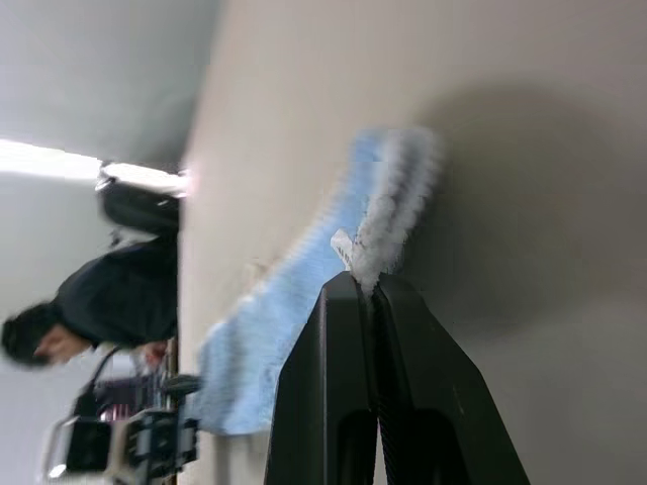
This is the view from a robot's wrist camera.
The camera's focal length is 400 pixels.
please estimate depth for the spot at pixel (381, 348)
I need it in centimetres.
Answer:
7.4 cm
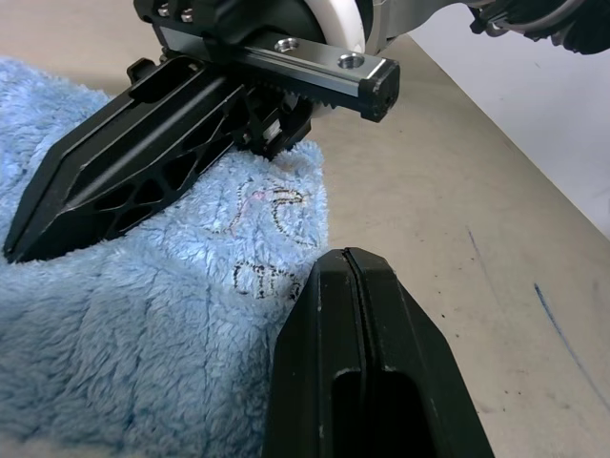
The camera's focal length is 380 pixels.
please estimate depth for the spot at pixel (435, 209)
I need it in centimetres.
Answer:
14.7 cm
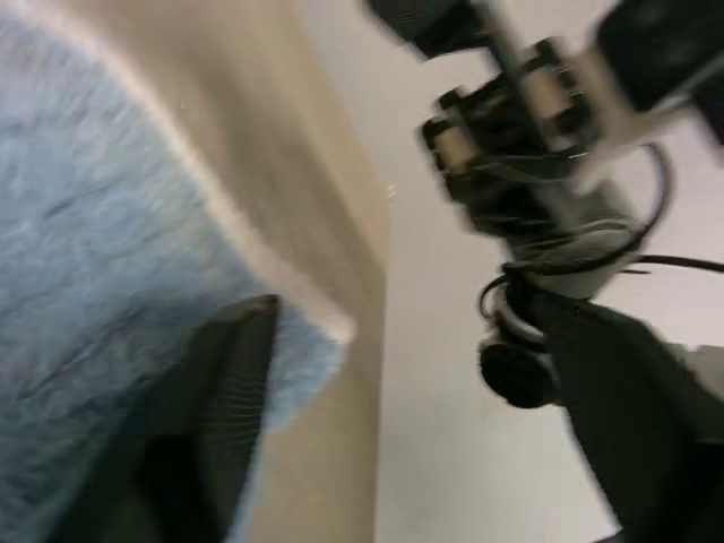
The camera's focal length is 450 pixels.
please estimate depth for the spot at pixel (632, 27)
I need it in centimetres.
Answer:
14.7 cm
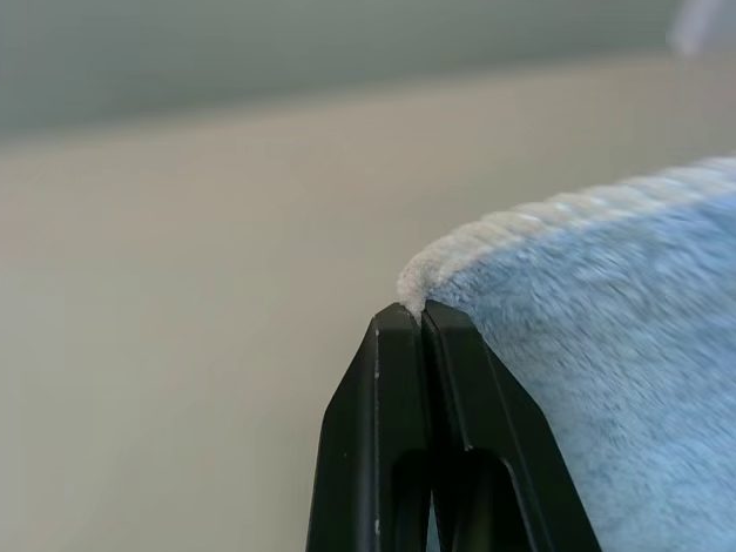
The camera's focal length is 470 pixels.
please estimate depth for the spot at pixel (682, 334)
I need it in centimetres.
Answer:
9.7 cm
